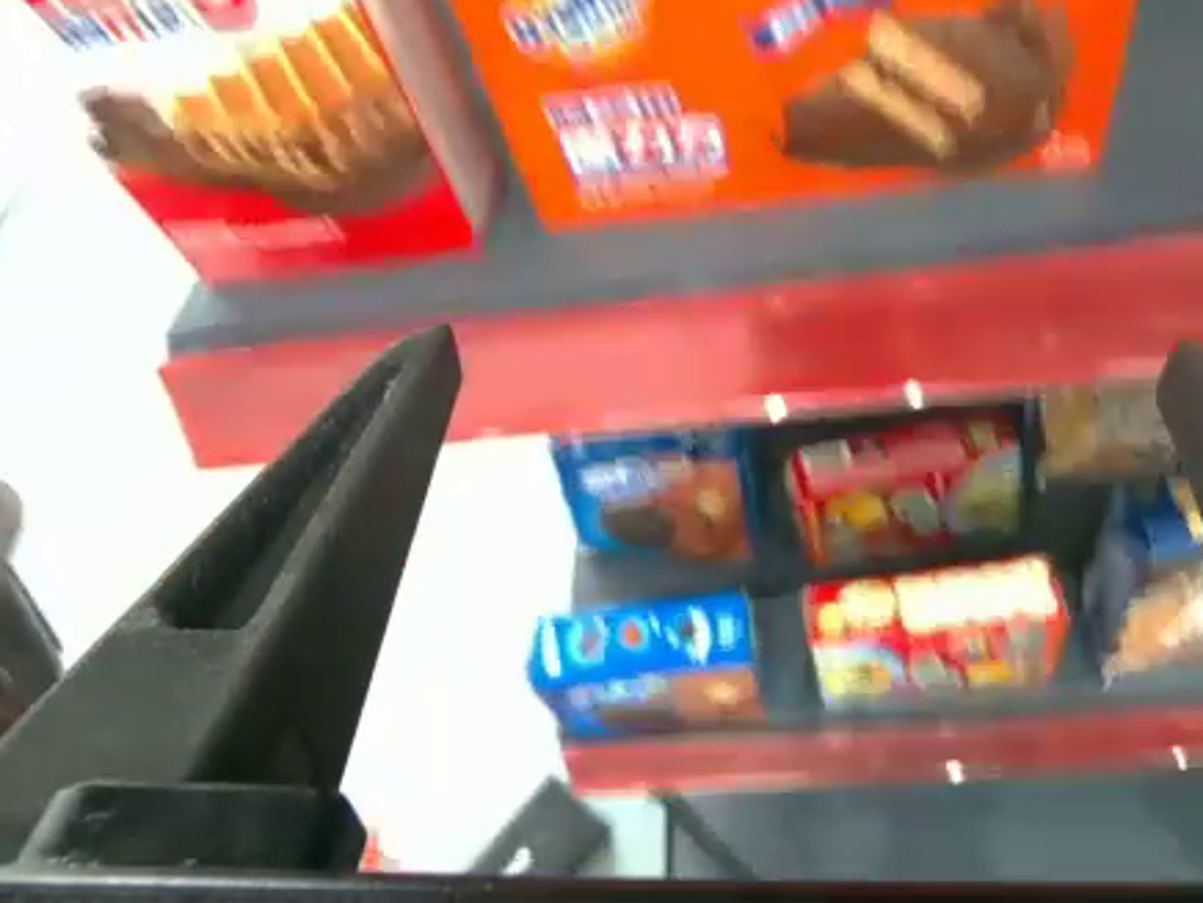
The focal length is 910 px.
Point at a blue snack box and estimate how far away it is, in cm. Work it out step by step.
Location: (641, 669)
Edge pixels: (531, 680), (755, 655)
Size in pixels = √((755 - 531)² + (680 - 655)²) = 225 px
True size ≈ 13.4 cm
Distance from the camera = focal length × true size / size in pixels = 910 × 13.4 / 225 = 54.2 cm
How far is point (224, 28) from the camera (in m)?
0.218
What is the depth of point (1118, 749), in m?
0.564
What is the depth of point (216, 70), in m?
0.227
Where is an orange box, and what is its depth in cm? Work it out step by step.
Location: (757, 56)
Edge pixels: (481, 67), (1118, 67)
Size in pixels = 1118 - 481 = 637 px
True size ≈ 17.0 cm
Distance from the camera = focal length × true size / size in pixels = 910 × 17.0 / 637 = 24.3 cm
